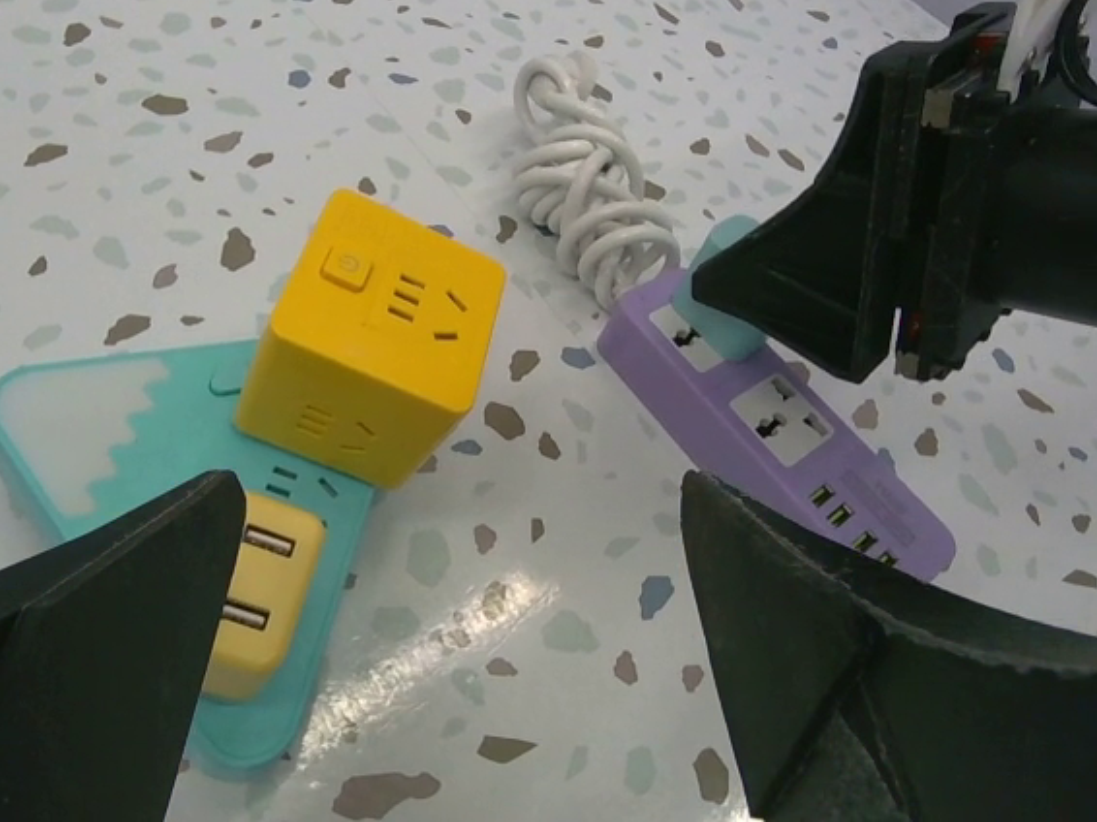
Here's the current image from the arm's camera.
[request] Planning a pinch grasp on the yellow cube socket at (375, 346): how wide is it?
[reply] For the yellow cube socket at (375, 346), the width is 0.058 metres.
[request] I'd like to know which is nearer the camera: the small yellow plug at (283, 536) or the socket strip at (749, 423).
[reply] Of the small yellow plug at (283, 536) and the socket strip at (749, 423), the lower depth value goes to the small yellow plug.
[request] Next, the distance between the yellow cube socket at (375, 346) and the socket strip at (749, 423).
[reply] The yellow cube socket at (375, 346) and the socket strip at (749, 423) sit about 0.159 metres from each other.
